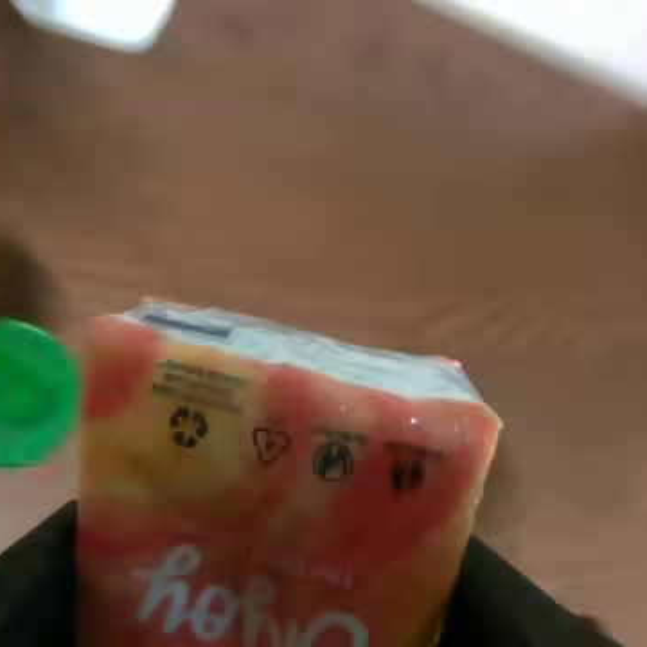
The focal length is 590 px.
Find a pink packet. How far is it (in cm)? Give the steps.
Position in the image: (284, 469)
Edge pixels: (82, 471), (480, 495)
Size in the image = √((480 − 82)² + (495 − 471)²) = 399 px
Real size ≈ 5.0 cm
Depth = focal length × real size / size in the image = 590 × 5.0 / 399 = 7.4 cm
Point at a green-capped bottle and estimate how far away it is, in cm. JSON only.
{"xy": [0, 394], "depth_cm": 25.2}
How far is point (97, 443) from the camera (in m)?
0.075
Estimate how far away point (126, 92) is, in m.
0.384
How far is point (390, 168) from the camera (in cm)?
50.5
